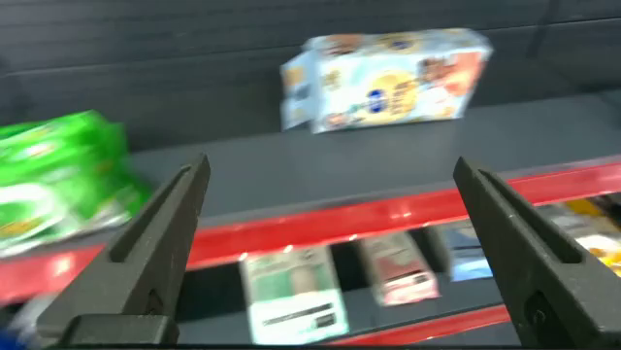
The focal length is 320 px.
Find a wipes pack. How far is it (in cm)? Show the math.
Pixel: (388, 78)
Opposite edges: (382, 34), (391, 124)
Size in pixels = sqrt((391 - 382)**2 + (124 - 34)**2) = 90 px
Real size ~ 11.2 cm
Distance = focal length * real size / size in pixels = 320 * 11.2 / 90 = 39.8 cm
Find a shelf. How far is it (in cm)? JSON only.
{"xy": [291, 165], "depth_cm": 40.8}
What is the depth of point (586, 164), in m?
0.379
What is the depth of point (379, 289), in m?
0.680
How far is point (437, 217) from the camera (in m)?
0.379
